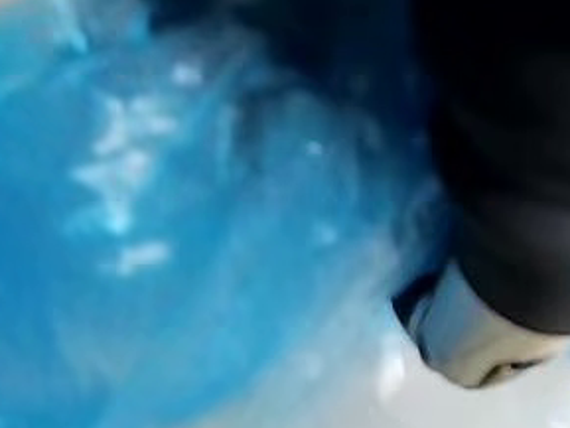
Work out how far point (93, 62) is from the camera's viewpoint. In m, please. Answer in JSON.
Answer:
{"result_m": 0.08}
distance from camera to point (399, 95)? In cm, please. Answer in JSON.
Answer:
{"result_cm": 8}
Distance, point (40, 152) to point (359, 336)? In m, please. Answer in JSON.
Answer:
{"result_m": 0.06}
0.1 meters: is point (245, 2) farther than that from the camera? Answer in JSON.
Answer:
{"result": false}
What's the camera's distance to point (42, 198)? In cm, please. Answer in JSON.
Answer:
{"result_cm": 9}
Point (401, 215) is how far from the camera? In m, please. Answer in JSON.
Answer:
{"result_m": 0.09}
